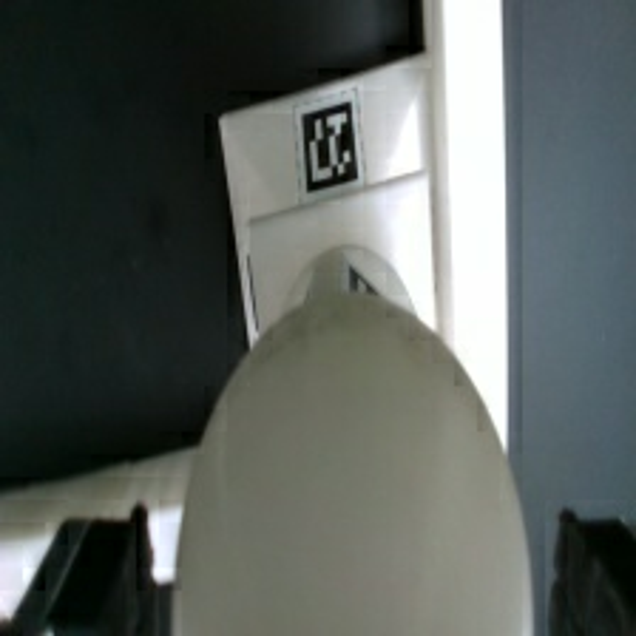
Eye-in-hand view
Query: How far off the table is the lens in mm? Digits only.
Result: 195
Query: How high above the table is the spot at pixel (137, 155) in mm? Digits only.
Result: 0
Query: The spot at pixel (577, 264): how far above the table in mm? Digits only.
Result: 0
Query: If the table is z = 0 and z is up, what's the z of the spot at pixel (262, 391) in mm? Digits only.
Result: 128
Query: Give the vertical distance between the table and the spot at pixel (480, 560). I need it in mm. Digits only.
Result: 139
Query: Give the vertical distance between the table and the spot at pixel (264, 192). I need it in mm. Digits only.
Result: 18
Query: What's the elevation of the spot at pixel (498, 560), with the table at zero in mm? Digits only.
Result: 138
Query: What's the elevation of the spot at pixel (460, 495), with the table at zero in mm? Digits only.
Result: 136
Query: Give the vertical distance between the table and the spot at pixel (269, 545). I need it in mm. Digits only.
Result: 137
